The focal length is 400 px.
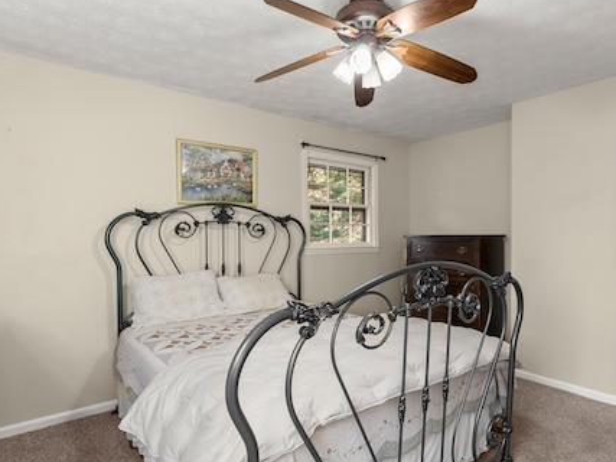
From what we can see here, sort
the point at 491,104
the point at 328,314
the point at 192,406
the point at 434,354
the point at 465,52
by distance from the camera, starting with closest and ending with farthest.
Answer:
the point at 328,314 → the point at 192,406 → the point at 434,354 → the point at 465,52 → the point at 491,104

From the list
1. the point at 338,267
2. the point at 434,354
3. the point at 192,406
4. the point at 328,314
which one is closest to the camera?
the point at 328,314

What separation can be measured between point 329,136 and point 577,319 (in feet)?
9.48

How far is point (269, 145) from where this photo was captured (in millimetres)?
3906

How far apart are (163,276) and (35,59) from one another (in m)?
1.63

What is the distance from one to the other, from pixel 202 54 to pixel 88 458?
8.19 feet

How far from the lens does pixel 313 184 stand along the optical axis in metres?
4.27

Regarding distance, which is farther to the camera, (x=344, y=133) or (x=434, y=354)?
(x=344, y=133)

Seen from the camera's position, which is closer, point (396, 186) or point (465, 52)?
point (465, 52)

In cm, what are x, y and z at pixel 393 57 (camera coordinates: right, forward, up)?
(42, 192, 83)

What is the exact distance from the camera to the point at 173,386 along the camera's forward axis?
1.71m

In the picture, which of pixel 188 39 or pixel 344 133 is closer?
pixel 188 39

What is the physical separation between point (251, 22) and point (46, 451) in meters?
2.73

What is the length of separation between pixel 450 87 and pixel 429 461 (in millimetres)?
2637

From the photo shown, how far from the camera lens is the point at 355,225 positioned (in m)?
4.62

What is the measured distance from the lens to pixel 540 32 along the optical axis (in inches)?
86.4

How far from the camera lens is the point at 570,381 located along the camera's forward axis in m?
2.99

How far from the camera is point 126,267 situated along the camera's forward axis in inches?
126

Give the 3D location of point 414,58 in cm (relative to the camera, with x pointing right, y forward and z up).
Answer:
(53, 196, 85)

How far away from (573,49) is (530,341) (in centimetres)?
232

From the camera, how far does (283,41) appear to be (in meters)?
2.48

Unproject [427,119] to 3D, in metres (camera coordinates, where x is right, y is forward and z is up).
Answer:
(1.21, 3.93, 1.11)

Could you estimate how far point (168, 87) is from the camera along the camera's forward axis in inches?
132
